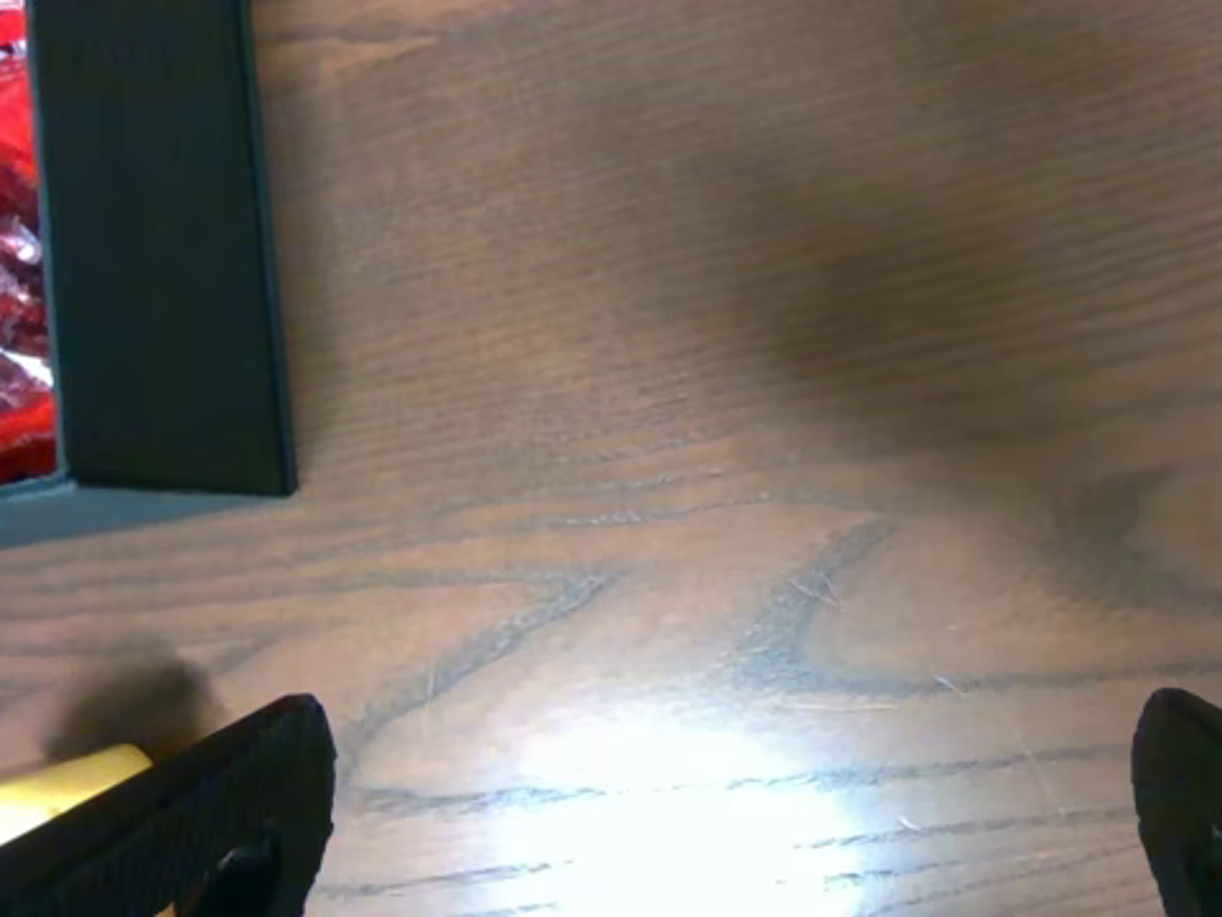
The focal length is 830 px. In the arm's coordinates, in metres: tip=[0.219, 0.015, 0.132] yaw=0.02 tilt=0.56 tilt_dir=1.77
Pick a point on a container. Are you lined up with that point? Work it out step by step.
Container: pixel (159, 255)
Spot straight below the gripper: (781, 638)
Error right in the picture ≈ -0.159 m
Error up in the picture ≈ 0.100 m
Picture right, in the arm's axes = (cos(yaw), sin(yaw)) = (cos(0.02), sin(0.02)) = (1.000, 0.020)
Picture up, in the arm's axes = (-sin(yaw), cos(yaw)) = (-0.020, 1.000)
Move = error right × picture right + error up × picture up = -0.159 × (1.000, 0.020) + 0.100 × (-0.020, 1.000) = (-0.161, 0.097) m
Target = tip + move = (0.219, 0.015) + (-0.161, 0.097) = (0.058, 0.112) m
Length of the move = √((-0.161)² + 0.097²) = 0.188 m
Lined up (within 0.02 m)? 0.188 ≥ 0.02, so no
